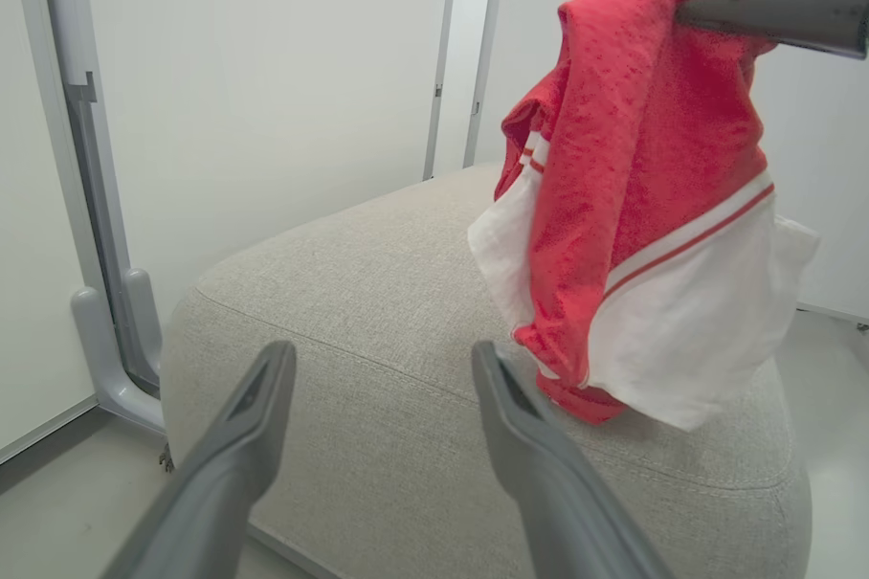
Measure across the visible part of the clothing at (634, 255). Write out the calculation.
Physical size: about 21.5 cm
Edge pixels: (578, 417), (712, 32)
Size in the image = sqrt((712 - 578)^2 + (417 - 32)^2) = 408 px
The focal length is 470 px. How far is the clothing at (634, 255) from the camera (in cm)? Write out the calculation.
Depth = focal length * physical size / size in the image = 470 * 21.5 / 408 = 24.8 cm
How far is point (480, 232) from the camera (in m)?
0.252
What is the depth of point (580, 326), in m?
0.221
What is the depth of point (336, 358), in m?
0.365
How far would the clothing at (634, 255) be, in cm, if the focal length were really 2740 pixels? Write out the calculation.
Depth = focal length * physical size / size in the image = 2740 * 21.5 / 408 = 144.4 cm
